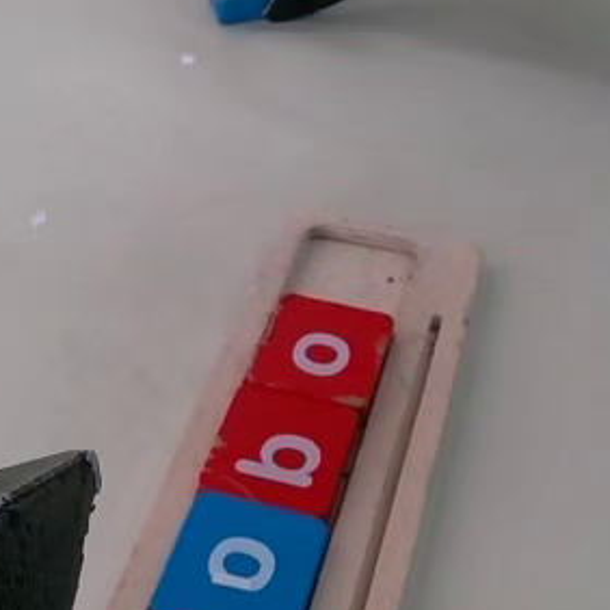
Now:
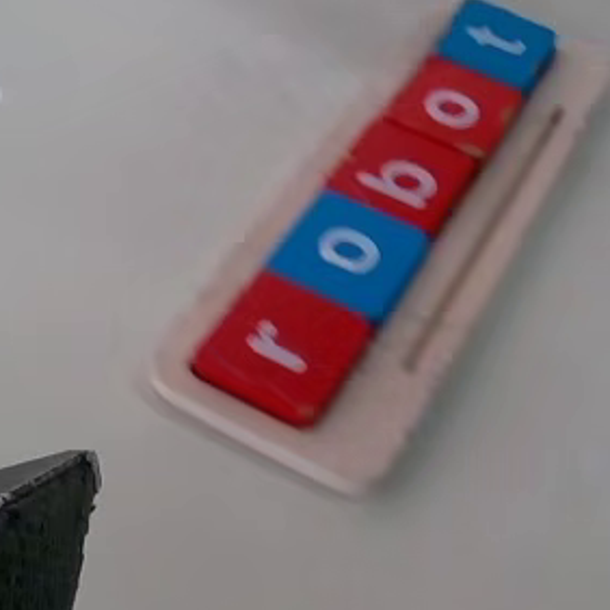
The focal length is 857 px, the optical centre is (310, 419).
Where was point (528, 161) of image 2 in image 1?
[416, 391]
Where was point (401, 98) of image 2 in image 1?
[263, 354]
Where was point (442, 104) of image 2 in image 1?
[309, 351]
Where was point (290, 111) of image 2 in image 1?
[149, 391]
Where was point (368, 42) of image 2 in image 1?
[218, 285]
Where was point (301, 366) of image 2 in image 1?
out of view
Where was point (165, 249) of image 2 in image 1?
hidden
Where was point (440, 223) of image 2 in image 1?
[335, 500]
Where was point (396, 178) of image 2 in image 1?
[277, 456]
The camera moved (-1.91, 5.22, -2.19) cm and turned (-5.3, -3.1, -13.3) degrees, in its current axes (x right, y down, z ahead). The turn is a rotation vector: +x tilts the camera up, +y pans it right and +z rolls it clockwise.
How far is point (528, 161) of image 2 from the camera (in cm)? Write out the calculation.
Match in image 1: (416, 391)
Lens distortion: small
Without the rotation = (416, 391) rotated by (5.3, 3.1, 13.3) degrees = (477, 342)
Shift in y = 342 - 161 = 181 px
Pixels from centre = 342 - 419 = -77 px
Depth = (focal length · move down - pixels from centre · move ahead) / shift = (857 · 5.22 - (-77) · (-2.19)) / 181 = (4473.54 - 168.63) / 181 = 4304.91 / 181 = 23.8 cm
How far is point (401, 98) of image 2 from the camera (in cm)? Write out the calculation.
Match in image 1: (263, 354)
Lens distortion: small
Without the rotation = (263, 354) rotated by (5.3, 3.1, 13.3) degrees = (334, 270)
Shift in y = 270 - 98 = 172 px
Pixels from centre = 270 - 419 = -149 px
Depth = (focal length · move down - pixels from centre · move ahead) / shift = (857 · 5.22 - (-149) · (-2.19)) / 172 = (4473.54 - 326.31) / 172 = 4147.23 / 172 = 24.1 cm
